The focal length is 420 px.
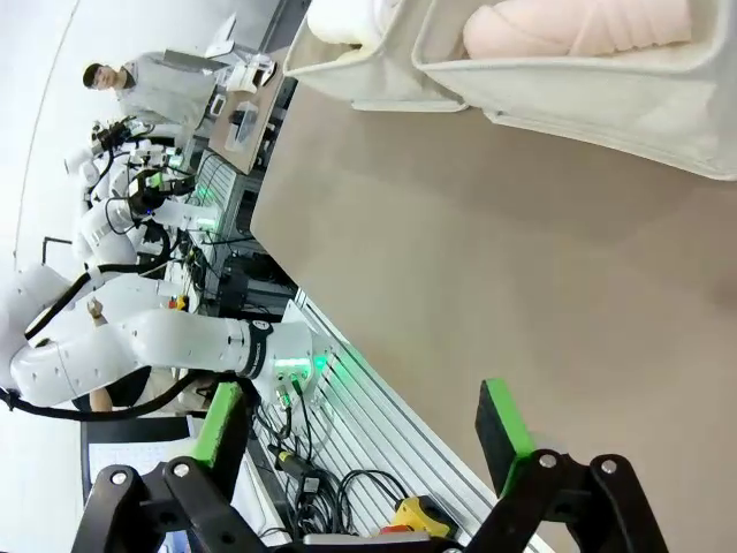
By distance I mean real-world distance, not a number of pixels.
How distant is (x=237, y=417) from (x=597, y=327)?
0.28m

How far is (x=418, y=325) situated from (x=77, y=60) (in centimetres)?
504.8

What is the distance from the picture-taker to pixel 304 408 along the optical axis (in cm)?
87.5

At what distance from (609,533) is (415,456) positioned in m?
0.59

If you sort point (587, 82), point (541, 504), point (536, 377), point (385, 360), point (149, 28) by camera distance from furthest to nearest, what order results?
point (149, 28)
point (385, 360)
point (536, 377)
point (587, 82)
point (541, 504)

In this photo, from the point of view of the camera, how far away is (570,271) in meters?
0.32

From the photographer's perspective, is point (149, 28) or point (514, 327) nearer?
point (514, 327)

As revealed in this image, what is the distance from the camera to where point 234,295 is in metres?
2.01

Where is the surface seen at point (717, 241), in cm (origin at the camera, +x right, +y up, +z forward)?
(24.4, 3.2, 22.1)

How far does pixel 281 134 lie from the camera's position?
90.0 centimetres

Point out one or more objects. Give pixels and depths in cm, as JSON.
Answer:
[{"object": "pink towel", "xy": [575, 30], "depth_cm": 26.5}]

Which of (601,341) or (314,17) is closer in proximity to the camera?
(601,341)

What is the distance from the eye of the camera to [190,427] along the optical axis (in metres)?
1.15

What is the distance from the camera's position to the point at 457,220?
435mm

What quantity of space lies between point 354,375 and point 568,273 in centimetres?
52.9

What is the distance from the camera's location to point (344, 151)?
652 millimetres

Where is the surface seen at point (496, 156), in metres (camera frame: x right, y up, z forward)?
(0.129, 0.133, 0.401)

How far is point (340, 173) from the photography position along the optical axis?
649 mm
